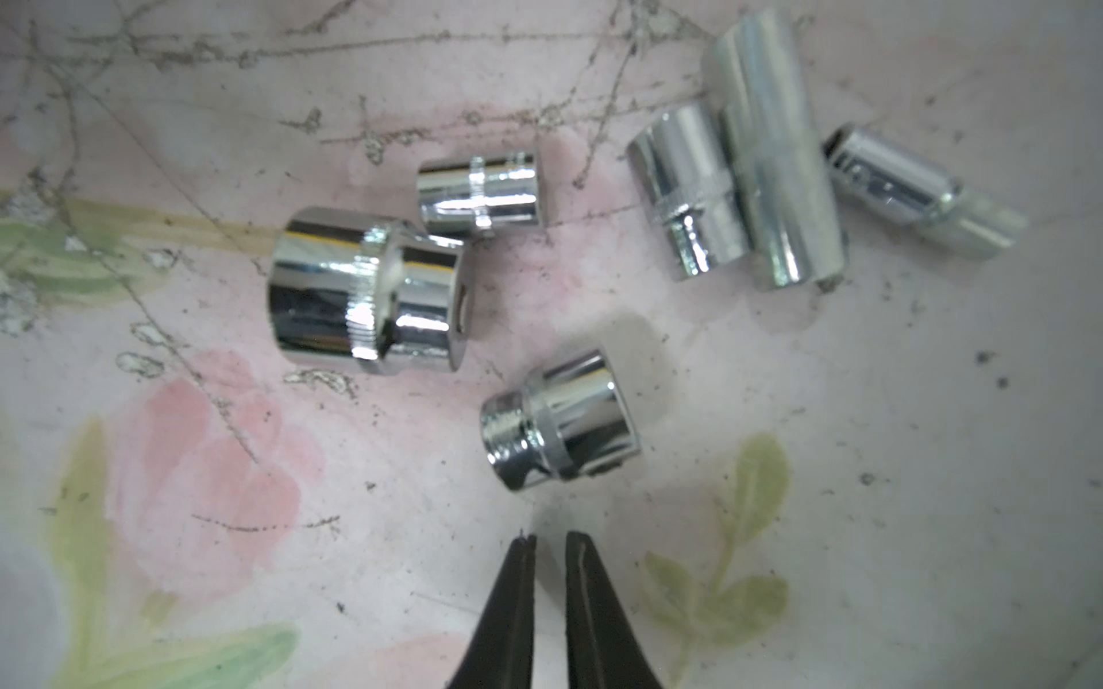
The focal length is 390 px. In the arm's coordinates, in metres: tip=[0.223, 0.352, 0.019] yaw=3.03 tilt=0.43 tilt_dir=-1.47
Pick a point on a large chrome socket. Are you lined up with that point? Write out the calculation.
Large chrome socket: pixel (369, 283)
Spot straight below the gripper: (550, 543)
Offset right in the image: about -0.031 m
Offset up in the image: about 0.061 m
Image right, in the arm's axes = (cos(yaw), sin(yaw)) = (cos(3.03), sin(3.03)) = (-0.994, 0.111)
Image up, in the arm's axes = (-sin(yaw), cos(yaw)) = (-0.111, -0.994)
Move = offset right * image right + offset up * image up = -0.031 * (-0.994, 0.111) + 0.061 * (-0.111, -0.994) = (0.024, -0.064) m
Target = tip + move = (0.223, 0.352) + (0.024, -0.064) = (0.247, 0.288) m
Length of the move = sqrt(0.024^2 + (-0.064)^2) = 0.068 m
Lined up (within 0.02 m)? 0.068 >= 0.02, so no
